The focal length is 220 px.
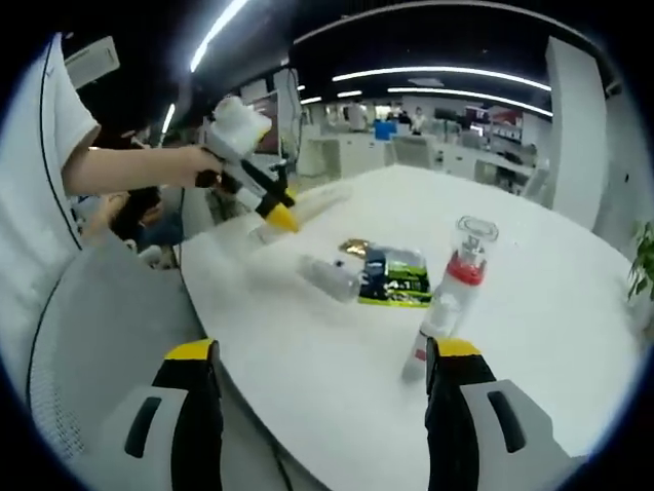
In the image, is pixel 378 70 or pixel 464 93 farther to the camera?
pixel 378 70

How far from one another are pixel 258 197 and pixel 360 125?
196.27 inches

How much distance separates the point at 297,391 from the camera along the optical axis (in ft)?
0.666

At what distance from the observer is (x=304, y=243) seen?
1.569 feet

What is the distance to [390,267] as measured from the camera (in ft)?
1.241

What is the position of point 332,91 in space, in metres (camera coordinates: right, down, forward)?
(0.148, -3.878, 4.505)

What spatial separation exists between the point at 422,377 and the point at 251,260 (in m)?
0.380

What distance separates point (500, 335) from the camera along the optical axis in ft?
0.723

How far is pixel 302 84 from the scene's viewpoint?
4416mm

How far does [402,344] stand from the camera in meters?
0.247

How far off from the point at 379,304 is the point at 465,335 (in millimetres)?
140

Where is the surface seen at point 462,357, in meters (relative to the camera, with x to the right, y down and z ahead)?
(0.063, 0.052, 0.077)

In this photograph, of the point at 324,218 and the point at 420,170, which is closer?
the point at 324,218

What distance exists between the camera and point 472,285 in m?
0.162

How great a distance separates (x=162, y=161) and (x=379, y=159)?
8.642 ft

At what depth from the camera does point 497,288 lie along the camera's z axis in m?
0.299

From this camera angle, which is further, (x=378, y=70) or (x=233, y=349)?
(x=378, y=70)
